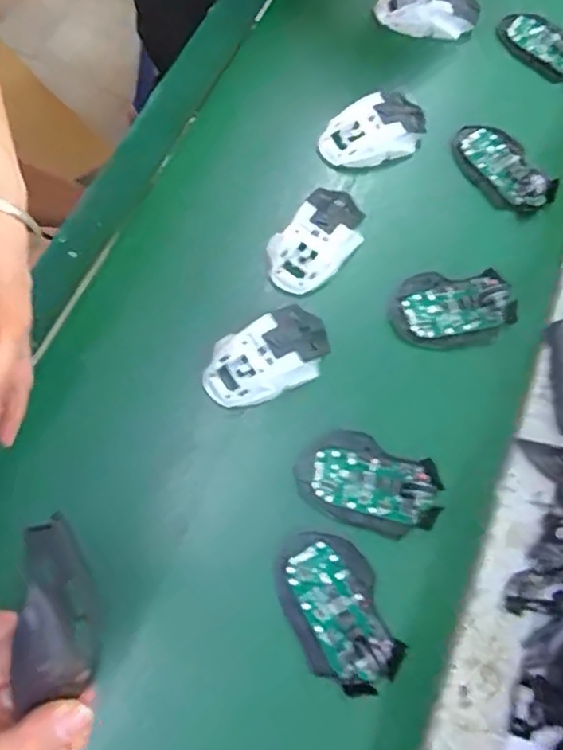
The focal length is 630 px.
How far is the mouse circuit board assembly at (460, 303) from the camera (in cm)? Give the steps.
Opposite edges: (388, 313), (517, 305)
Actual size: about 12.2 cm
Size in the image = sqrt((517 - 388)^2 + (313 - 305)^2) = 129 px
Distance = focal length * actual size / size in the image = 630 * 12.2 / 129 = 59.6 cm
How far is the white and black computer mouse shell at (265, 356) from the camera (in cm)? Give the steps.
Opposite edges: (204, 388), (325, 329)
Actual size: about 11.9 cm
Size in the image = sqrt((325 - 204)^2 + (388 - 329)^2) = 135 px
Distance = focal length * actual size / size in the image = 630 * 11.9 / 135 = 55.5 cm
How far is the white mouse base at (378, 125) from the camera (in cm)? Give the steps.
Opposite edges: (317, 150), (425, 116)
Actual size: about 12.1 cm
Size in the image = sqrt((425 - 317)^2 + (150 - 116)^2) = 113 px
Distance = focal length * actual size / size in the image = 630 * 12.1 / 113 = 67.5 cm
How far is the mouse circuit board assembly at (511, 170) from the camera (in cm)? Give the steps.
Opposite edges: (460, 128), (541, 210)
Actual size: about 12.1 cm
Size in the image = sqrt((541 - 460)^2 + (210 - 128)^2) = 115 px
Distance = focal length * actual size / size in the image = 630 * 12.1 / 115 = 66.3 cm
